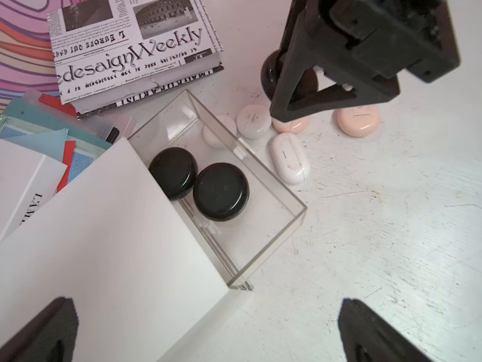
<question>How far ahead of the fingertips is the newspaper at (x=130, y=35), measured along the gripper's pointing direction?
(A) 393 mm (B) 821 mm (C) 1715 mm</question>
<answer>A</answer>
<question>how far to strafe and how far to raise or lower to aim at the newspaper at (x=130, y=35)
(A) right 141 mm, down 83 mm (B) right 141 mm, up 83 mm (C) left 141 mm, down 83 mm (D) left 141 mm, up 83 mm</question>
<answer>D</answer>
